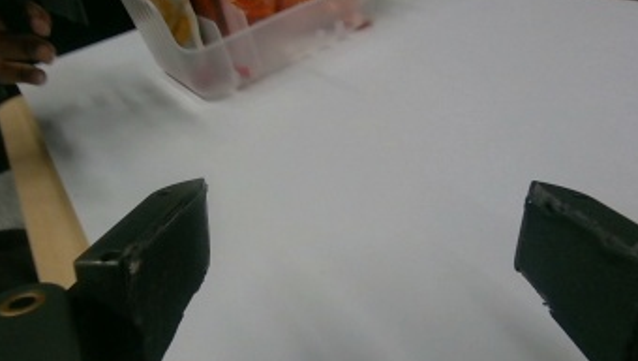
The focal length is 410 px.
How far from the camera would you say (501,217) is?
219 mm

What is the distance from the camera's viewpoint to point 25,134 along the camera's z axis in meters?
0.411

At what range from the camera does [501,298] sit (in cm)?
18.4

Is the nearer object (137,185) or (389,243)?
(389,243)

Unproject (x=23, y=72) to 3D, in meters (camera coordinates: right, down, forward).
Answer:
(-0.252, -0.092, 0.348)

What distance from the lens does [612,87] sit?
290 millimetres

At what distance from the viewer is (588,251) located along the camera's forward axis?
0.221 feet

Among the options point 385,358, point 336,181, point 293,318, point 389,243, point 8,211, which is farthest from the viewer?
point 8,211

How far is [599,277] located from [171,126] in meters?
0.336

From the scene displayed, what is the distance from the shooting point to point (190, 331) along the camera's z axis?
0.198m

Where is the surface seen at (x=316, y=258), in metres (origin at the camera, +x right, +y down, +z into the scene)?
(-0.002, 0.042, 0.219)

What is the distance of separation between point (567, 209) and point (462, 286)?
130 mm

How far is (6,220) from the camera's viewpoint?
136.1 centimetres

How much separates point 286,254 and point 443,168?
112 mm

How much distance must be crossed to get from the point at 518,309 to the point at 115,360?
0.558ft

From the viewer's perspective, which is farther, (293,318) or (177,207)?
(293,318)

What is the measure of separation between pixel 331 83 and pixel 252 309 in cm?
22.2

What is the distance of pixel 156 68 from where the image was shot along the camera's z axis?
1.466 feet

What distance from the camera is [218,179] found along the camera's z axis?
0.285 m

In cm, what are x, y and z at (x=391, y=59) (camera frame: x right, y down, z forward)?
(6.7, -11.2, 37.7)

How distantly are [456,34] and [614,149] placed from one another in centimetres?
19.7

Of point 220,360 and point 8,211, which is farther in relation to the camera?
point 8,211

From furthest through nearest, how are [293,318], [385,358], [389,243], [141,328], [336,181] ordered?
[336,181] → [389,243] → [293,318] → [385,358] → [141,328]
